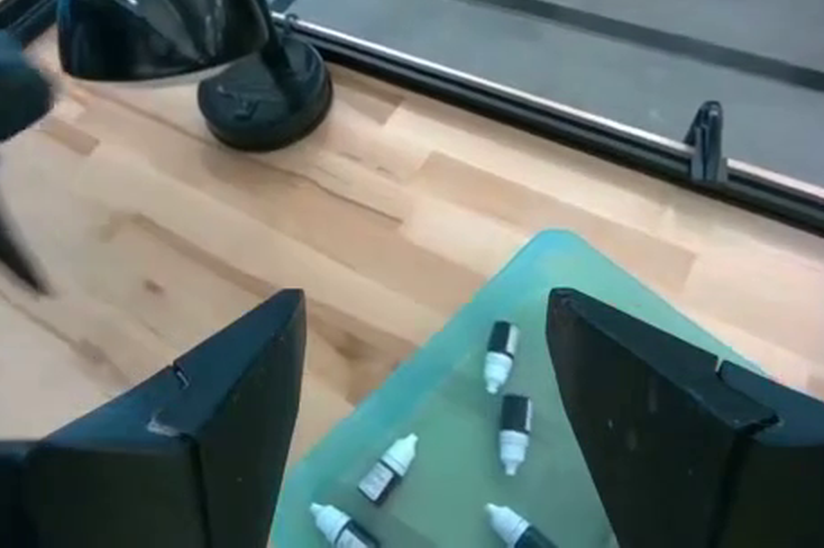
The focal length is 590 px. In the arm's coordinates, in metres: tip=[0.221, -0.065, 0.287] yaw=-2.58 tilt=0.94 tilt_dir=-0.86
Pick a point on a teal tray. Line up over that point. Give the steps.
Teal tray: pixel (431, 402)
Going straight down, the gripper lands at: (497, 510)
Offset right in the picture ~ -0.038 m
Offset up in the picture ~ 0.068 m
Picture right, in the arm's axes = (cos(yaw), sin(yaw)) = (cos(-2.58), sin(-2.58)) = (-0.846, -0.533)
Picture up, in the arm's axes = (-sin(yaw), cos(yaw)) = (0.533, -0.846)
Move = offset right * picture right + offset up * picture up = -0.038 * (-0.846, -0.533) + 0.068 * (0.533, -0.846) = (0.068, -0.037) m
Goal = tip + move = (0.221, -0.065) + (0.068, -0.037) = (0.289, -0.102) m
Distance to move = sqrt(0.068**2 + (-0.037)**2) = 0.077 m
Lined up before moving (within 0.02 m)? 0.077 >= 0.02, so no
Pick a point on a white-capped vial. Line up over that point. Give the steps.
White-capped vial: pixel (383, 476)
Going straight down, the gripper lands at: (497, 510)
Offset right in the picture ~ -0.069 m
Offset up in the picture ~ 0.020 m
Picture right, in the arm's axes = (cos(yaw), sin(yaw)) = (cos(-2.58), sin(-2.58)) = (-0.846, -0.533)
Picture up, in the arm's axes = (-sin(yaw), cos(yaw)) = (0.533, -0.846)
Move = offset right * picture right + offset up * picture up = -0.069 * (-0.846, -0.533) + 0.020 * (0.533, -0.846) = (0.069, 0.020) m
Goal = tip + move = (0.221, -0.065) + (0.069, 0.020) = (0.290, -0.045) m
Distance to move = sqrt(0.069**2 + 0.020**2) = 0.072 m
Lined up before moving (within 0.02 m)? 0.072 >= 0.02, so no
